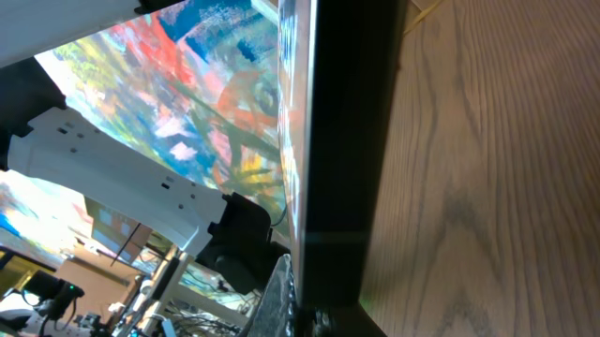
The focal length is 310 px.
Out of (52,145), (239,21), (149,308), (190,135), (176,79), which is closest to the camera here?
(52,145)

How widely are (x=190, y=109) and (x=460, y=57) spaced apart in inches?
34.98

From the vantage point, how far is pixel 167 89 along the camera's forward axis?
1033 millimetres

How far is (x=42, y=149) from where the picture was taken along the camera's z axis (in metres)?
0.27

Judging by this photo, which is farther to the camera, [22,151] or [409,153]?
[409,153]

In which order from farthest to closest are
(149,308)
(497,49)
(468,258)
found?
(149,308) → (497,49) → (468,258)

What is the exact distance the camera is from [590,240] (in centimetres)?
18.8

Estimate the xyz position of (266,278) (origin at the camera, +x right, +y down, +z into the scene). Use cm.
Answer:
(-3.4, 12.3, 33.6)

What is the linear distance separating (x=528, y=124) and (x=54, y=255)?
15.324 ft

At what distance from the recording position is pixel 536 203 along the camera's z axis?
8.93 inches

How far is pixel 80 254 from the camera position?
126.16 inches

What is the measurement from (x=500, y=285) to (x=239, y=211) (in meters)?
0.25

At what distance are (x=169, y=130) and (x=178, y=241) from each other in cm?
99.1

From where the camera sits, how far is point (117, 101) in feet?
3.80

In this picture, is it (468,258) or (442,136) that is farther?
(442,136)

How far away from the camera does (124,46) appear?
3.090ft

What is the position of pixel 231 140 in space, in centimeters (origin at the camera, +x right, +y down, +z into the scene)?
(-24.9, -9.8, 114.7)

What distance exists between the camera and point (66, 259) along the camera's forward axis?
350.4cm

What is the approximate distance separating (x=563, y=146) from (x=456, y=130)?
122 mm

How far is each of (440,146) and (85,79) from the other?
1246 mm

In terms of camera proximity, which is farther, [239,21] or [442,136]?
[239,21]

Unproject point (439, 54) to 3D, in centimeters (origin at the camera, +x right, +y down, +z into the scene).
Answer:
(22.6, -17.9, 48.2)

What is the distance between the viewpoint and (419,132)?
410 mm
